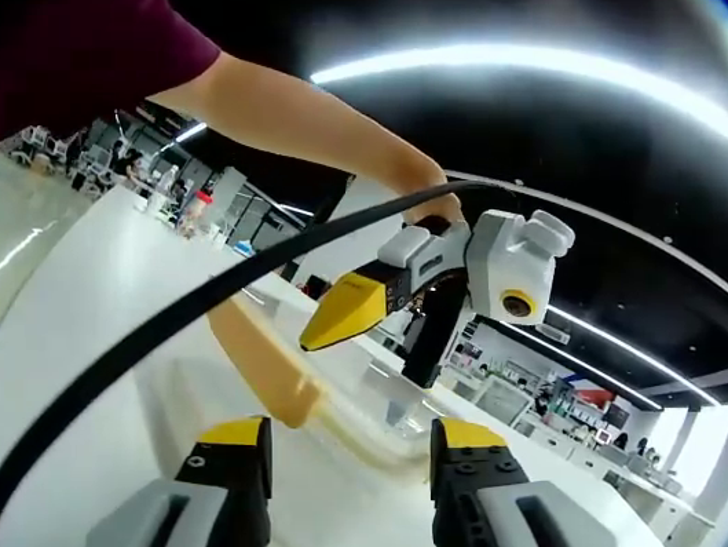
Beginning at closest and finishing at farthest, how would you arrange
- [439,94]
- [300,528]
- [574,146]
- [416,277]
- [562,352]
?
1. [300,528]
2. [416,277]
3. [574,146]
4. [439,94]
5. [562,352]

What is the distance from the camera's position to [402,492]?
186 millimetres

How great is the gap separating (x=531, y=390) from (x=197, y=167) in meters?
8.192

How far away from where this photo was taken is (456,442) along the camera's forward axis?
0.282 feet

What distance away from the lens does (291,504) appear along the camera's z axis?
117 mm

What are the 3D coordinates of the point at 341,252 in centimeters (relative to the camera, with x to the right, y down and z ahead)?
(-25.0, -23.8, 332.1)

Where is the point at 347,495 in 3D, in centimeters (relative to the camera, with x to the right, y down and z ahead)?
(-0.9, 14.6, 15.2)

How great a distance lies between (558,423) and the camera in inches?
84.73

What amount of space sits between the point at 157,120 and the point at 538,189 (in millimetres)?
6989

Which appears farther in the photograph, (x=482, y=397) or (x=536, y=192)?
(x=536, y=192)

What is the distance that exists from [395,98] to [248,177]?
379.0 cm

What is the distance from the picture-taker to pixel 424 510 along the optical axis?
170 millimetres

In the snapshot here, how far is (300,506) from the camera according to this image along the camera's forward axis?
120 mm

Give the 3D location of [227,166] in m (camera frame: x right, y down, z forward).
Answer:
(-2.776, -2.277, 5.258)

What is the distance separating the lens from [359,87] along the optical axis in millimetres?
2618

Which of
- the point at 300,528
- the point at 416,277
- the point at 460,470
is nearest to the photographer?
the point at 460,470

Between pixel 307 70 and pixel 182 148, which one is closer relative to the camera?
pixel 307 70

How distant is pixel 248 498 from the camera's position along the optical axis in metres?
0.053

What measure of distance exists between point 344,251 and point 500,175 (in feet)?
6.421

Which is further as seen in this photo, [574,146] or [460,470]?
[574,146]

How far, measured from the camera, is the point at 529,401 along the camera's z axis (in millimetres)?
1734

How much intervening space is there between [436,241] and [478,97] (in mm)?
2574

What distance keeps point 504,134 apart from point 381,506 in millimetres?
2860
